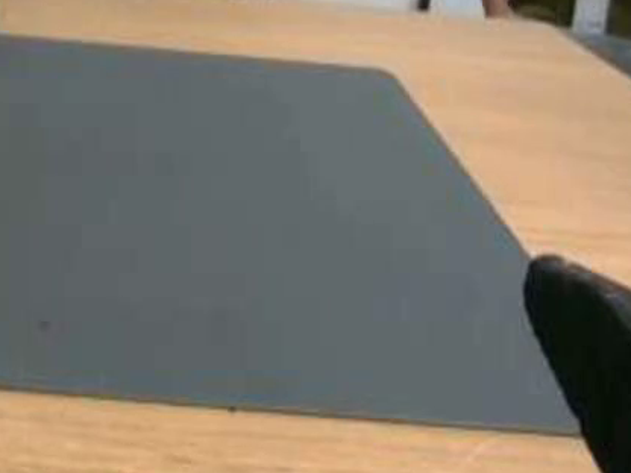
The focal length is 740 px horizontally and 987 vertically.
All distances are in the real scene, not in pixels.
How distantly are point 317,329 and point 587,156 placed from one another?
29.9 centimetres

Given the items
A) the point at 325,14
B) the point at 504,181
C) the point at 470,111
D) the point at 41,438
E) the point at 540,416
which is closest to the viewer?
the point at 41,438

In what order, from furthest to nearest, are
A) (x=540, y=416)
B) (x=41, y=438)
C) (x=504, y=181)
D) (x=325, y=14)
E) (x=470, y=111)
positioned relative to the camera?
(x=325, y=14) > (x=470, y=111) > (x=504, y=181) > (x=540, y=416) > (x=41, y=438)

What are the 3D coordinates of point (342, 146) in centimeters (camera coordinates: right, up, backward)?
(1.5, 4.4, -49.8)

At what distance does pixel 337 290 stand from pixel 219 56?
1.063ft

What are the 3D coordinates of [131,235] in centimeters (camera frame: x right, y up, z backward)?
(-9.1, 0.0, -35.6)

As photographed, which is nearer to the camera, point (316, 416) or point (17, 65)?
point (316, 416)

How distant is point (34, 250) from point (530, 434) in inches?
8.51

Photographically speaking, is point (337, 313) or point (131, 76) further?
point (131, 76)

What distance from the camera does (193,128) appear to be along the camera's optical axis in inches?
19.15

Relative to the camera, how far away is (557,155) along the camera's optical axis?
538mm

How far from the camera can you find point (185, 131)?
479mm

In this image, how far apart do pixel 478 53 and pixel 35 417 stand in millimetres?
587

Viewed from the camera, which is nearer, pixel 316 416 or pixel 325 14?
pixel 316 416

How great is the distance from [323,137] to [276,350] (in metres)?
0.222

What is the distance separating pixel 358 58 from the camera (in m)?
0.683

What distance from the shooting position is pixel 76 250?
1.101 feet

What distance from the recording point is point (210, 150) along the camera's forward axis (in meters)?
0.457

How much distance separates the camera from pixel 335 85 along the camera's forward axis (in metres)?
0.604

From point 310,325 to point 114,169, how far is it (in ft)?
0.521

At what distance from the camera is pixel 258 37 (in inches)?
27.59

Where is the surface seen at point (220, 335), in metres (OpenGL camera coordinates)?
(-0.039, -0.031, -0.300)

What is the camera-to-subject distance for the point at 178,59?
60.2cm
